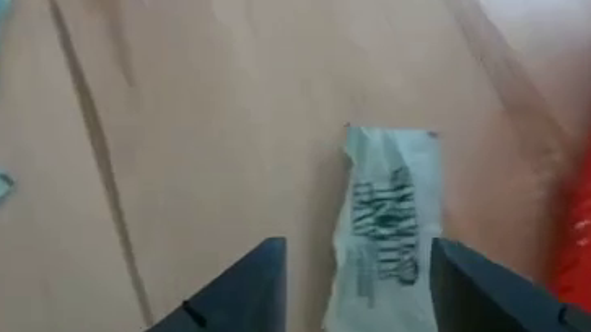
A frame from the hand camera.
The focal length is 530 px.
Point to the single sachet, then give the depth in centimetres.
(x=385, y=248), 13.8cm
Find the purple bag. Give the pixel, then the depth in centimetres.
I'd need a view that shows the purple bag, and this one doesn't.
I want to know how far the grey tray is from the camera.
I can't see the grey tray here.
